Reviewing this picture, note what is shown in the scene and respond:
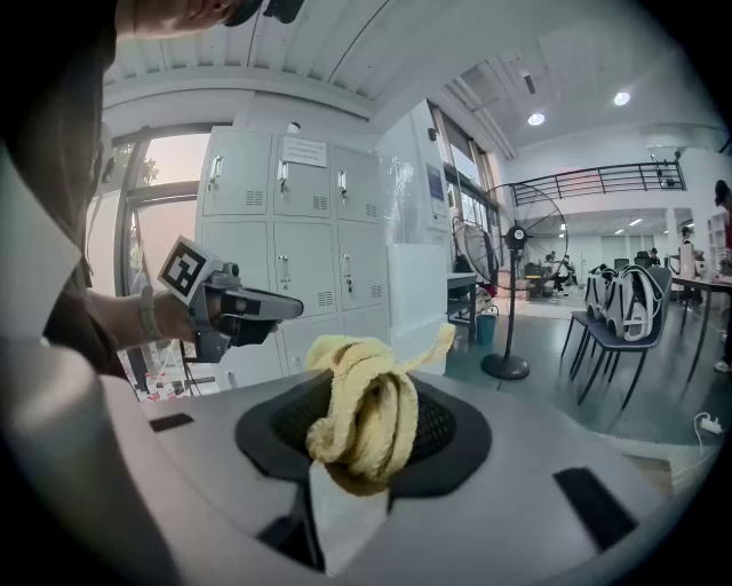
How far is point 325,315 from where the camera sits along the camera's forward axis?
78.7 centimetres

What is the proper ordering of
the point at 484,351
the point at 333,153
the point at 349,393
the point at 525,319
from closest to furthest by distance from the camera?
1. the point at 349,393
2. the point at 333,153
3. the point at 484,351
4. the point at 525,319

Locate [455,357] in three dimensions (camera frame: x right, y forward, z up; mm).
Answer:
(879, 1536, -674)

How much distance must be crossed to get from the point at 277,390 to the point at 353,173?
3.343 feet

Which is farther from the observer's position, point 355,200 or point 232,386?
point 355,200

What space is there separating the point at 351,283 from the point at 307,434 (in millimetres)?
793

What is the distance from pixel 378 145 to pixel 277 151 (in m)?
1.239

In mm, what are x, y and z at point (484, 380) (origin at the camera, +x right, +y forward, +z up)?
(925, 1115, -717)

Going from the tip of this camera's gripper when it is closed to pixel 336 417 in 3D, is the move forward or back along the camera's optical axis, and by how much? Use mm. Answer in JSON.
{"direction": "back", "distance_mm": 22}

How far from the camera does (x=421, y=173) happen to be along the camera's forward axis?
1810mm

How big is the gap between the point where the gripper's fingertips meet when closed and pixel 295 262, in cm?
68.6

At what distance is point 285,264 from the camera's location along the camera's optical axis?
67.8 cm

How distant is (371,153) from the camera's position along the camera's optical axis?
2.903 feet

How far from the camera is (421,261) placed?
1.067 m

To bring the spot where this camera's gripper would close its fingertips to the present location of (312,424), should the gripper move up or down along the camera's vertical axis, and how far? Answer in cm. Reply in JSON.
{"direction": "down", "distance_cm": 2.3}

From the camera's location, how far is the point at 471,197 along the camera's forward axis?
3.405m

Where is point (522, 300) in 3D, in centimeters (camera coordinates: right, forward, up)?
(399.7, 356.5, -27.8)

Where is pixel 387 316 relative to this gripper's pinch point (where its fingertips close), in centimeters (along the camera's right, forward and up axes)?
(12.5, 88.8, -10.4)

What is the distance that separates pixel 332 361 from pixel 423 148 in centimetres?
272.9

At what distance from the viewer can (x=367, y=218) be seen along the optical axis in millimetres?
896

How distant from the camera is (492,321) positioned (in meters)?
1.663

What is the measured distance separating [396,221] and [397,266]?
0.433 meters

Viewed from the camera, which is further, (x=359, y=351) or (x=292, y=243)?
(x=292, y=243)

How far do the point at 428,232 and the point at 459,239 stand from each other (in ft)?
2.350

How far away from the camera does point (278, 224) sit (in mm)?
649

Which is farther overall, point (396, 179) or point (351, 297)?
point (396, 179)

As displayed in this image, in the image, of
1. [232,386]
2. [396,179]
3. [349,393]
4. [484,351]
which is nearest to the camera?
[349,393]
